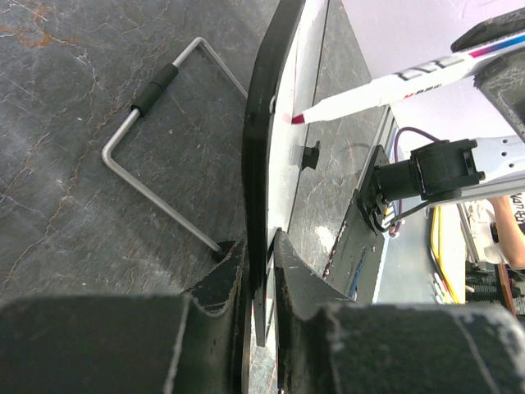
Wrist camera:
Going 0.3 m along the direction the fingers point: short of the spot near (155,89) still? Reply YES or NO. -> NO
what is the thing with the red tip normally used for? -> writing or drawing
Determine whether the spot near (155,89) is positioned to the right of the gripper in the frame. Reply YES or NO. -> NO
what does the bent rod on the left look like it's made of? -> it looks like it's made of metal.
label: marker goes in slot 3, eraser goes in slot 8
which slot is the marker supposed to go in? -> slot 3
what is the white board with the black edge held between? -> the black gripper fingers
